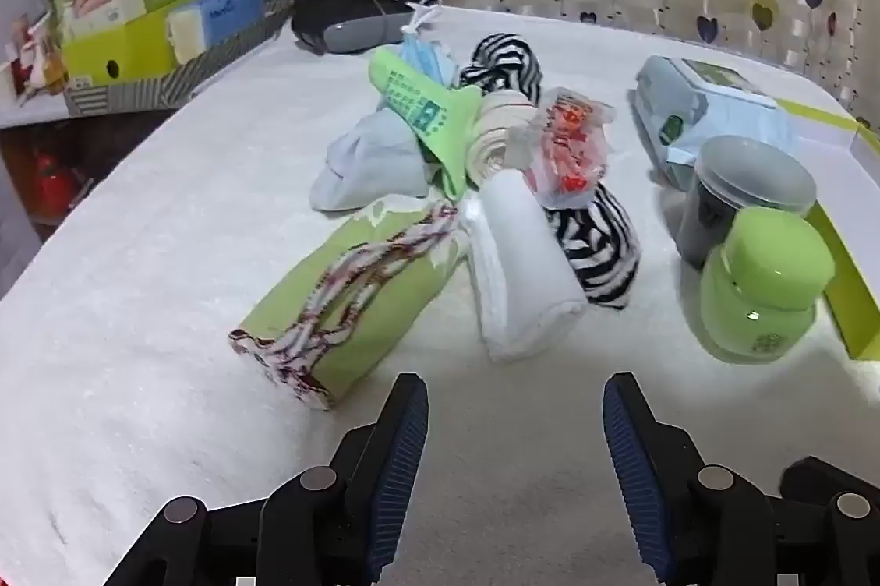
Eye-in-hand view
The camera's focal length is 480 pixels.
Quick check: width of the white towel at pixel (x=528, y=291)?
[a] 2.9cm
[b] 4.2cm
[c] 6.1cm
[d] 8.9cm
[b] 4.2cm
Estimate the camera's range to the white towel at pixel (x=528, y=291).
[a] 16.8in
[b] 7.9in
[b] 7.9in
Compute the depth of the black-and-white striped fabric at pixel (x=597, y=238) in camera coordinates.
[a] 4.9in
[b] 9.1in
[b] 9.1in
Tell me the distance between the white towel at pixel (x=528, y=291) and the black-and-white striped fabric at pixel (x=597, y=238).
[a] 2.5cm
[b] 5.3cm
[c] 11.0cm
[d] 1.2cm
[b] 5.3cm
